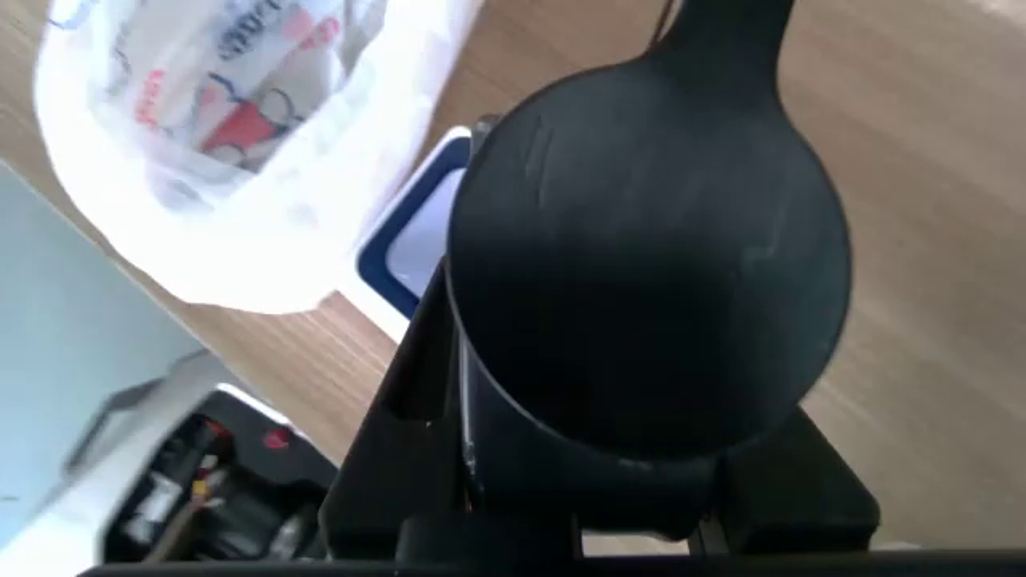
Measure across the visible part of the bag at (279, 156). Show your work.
Physical span ≈ 17.9 cm
Endpoints: (50, 156), (414, 156)
Span in pixels = 414 - 50 = 364 px
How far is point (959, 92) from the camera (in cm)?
31.9
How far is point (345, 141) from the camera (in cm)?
25.8
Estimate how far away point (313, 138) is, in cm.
26.1
